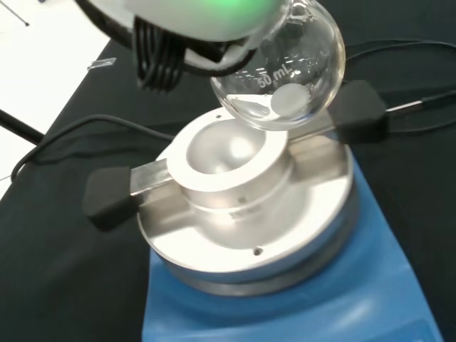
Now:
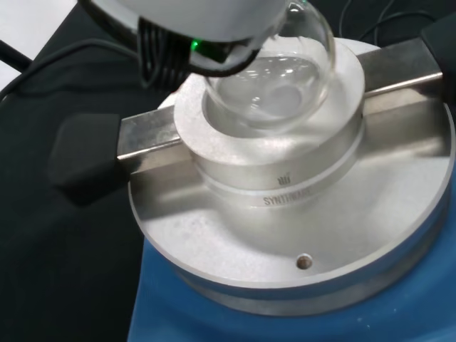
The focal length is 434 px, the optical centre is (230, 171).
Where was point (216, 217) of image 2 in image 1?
[200, 230]
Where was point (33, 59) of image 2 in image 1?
[44, 134]
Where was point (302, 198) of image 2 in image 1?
[256, 211]
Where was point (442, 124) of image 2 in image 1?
[344, 157]
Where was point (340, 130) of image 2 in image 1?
[274, 164]
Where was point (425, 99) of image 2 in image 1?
[332, 142]
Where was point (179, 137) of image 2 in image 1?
[172, 178]
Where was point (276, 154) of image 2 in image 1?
[234, 182]
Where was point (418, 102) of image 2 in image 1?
[327, 145]
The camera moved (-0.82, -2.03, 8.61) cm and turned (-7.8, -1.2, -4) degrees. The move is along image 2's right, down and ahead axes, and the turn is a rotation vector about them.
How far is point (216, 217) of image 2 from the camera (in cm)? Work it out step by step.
In image 1: (200, 230)
Lens distortion: small
Without the rotation = (200, 230) rotated by (7.8, 1.2, 4) degrees = (207, 169)
Shift in y = 169 - 217 = -48 px
Pixels from centre = 169 - 171 = -2 px
Depth = (focal length * move down - pixels from centre * move ahead) / shift = (434 * (-2.03) - (-2) * 8.61) / (-48) = (-881.02 - (-17.22)) / (-48) = -863.8 / (-48) = 18.0 cm
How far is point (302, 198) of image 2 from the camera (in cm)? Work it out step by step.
In image 1: (256, 211)
Lens distortion: small
Without the rotation = (256, 211) rotated by (7.8, 1.2, 4) degrees = (264, 154)
Shift in y = 154 - 198 = -44 px
Pixels from centre = 154 - 171 = -17 px
Depth = (focal length * move down - pixels from centre * move ahead) / shift = (434 * (-2.03) - (-17) * 8.61) / (-44) = (-881.02 - (-146.37)) / (-44) = -734.65 / (-44) = 16.7 cm
